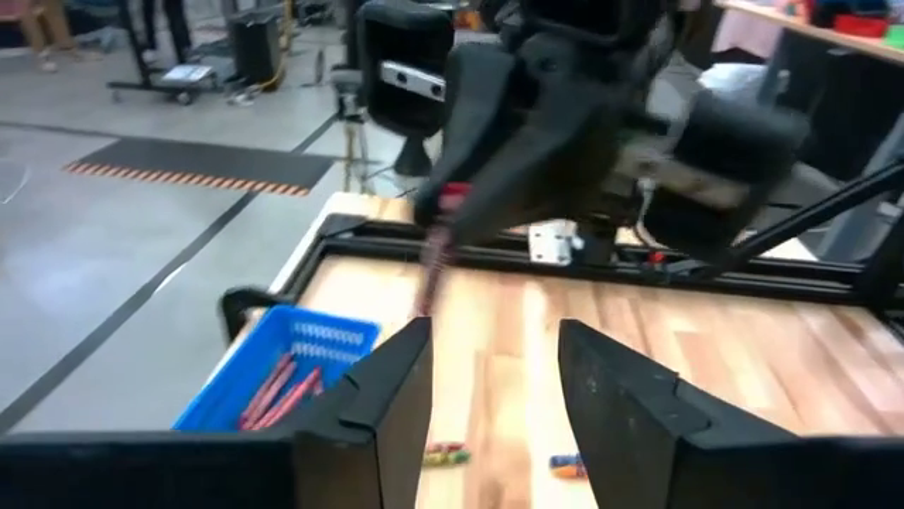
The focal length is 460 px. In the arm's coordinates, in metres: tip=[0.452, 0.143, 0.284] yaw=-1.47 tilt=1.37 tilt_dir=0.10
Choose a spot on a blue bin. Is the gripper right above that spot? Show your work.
Blue bin: pixel (331, 340)
Where the gripper would land: below the image
Gap right in the image ~ -0.129 m
Gap up in the image ~ 0.261 m
Image right, in the arm's axes = (cos(yaw), sin(yaw)) = (cos(-1.47), sin(-1.47)) = (0.101, -0.995)
Image up, in the arm's axes = (-sin(yaw), cos(yaw)) = (0.995, 0.101)
Move = gap right * image right + gap up * image up = -0.129 * (0.101, -0.995) + 0.261 * (0.995, 0.101) = (0.247, 0.155) m
Target = tip + move = (0.452, 0.143) + (0.247, 0.155) = (0.699, 0.298) m
Distance to move = sqrt(0.247**2 + 0.155**2) = 0.292 m
Lined up (within 0.02 m)? 0.292 >= 0.02, so no
